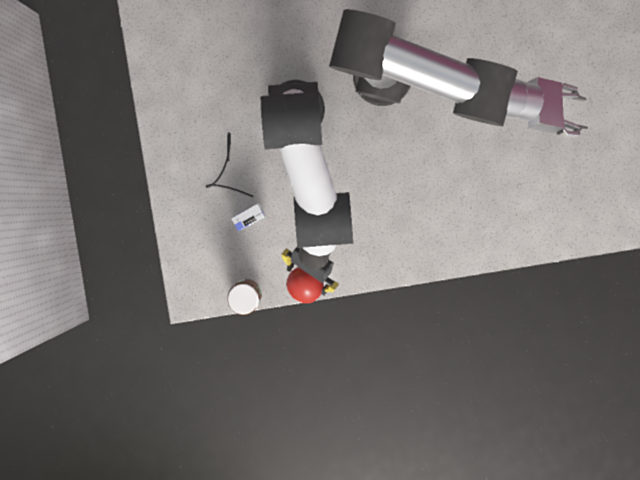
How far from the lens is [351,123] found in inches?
131.67

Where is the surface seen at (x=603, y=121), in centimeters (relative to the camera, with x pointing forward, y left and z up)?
(334.2, -62.2, 26.0)

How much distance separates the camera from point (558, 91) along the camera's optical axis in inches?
116.67

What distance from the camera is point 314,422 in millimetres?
4306

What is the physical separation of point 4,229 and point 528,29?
4.064ft

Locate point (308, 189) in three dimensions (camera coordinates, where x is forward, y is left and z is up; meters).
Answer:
(2.780, 0.021, 0.092)

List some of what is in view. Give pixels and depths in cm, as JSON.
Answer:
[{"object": "jar", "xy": [244, 296], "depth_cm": 320.1}]

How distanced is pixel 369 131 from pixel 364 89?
15.6 centimetres

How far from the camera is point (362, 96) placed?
331.0 centimetres

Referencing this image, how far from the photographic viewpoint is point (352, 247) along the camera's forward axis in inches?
131.94

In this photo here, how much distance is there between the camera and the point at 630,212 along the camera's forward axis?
3346 mm

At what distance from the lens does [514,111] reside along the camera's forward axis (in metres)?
2.894

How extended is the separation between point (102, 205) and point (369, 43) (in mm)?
1710

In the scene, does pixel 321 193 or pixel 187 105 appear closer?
pixel 321 193

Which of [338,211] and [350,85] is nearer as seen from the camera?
[338,211]

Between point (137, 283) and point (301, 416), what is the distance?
1.958 feet

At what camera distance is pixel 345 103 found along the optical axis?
10.969ft

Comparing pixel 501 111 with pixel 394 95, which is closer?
pixel 501 111
